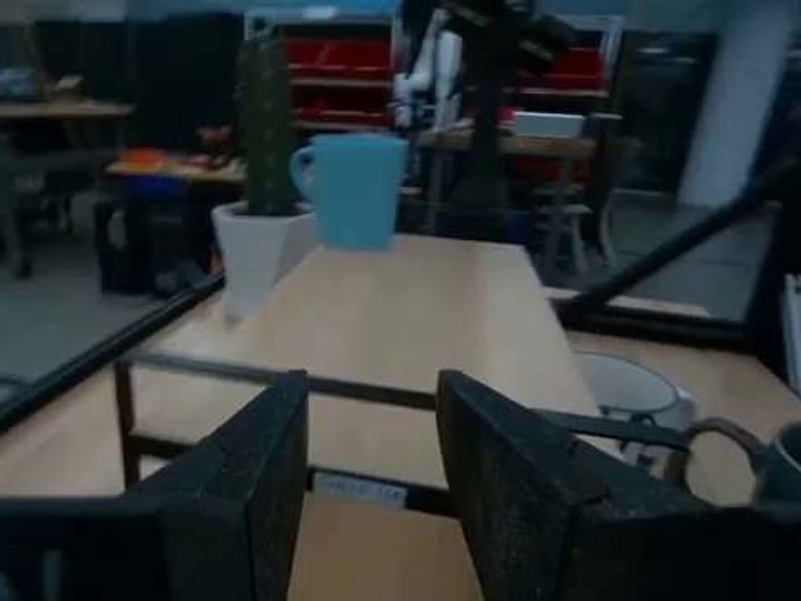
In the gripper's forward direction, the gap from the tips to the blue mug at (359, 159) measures 38 centimeters.
